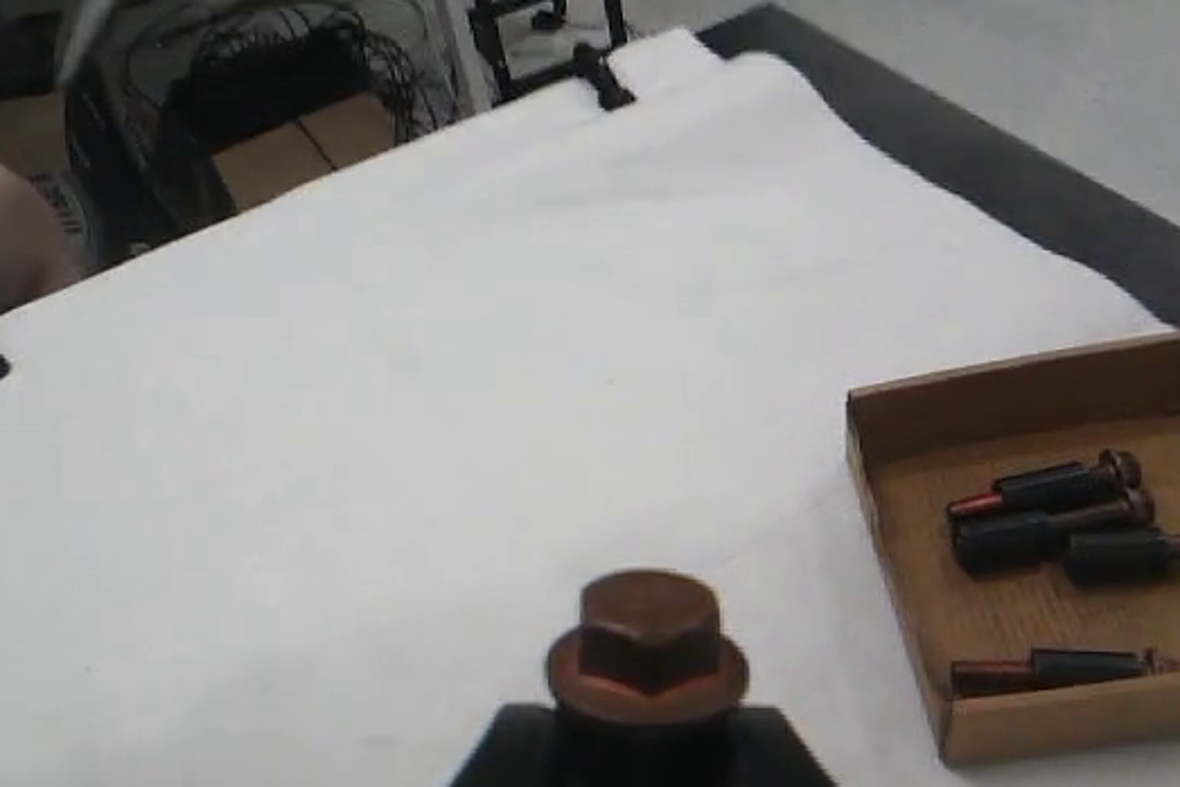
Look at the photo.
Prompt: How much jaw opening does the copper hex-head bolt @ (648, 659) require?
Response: 0.019 m

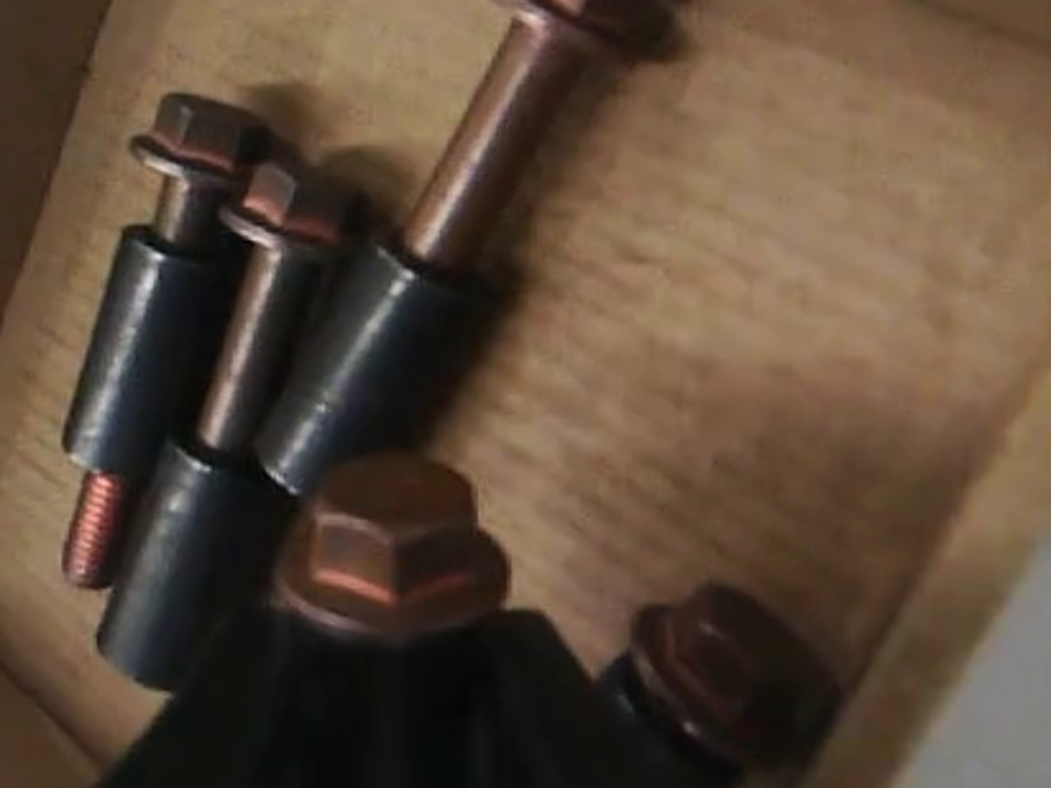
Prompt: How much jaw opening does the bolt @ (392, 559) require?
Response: 0.019 m

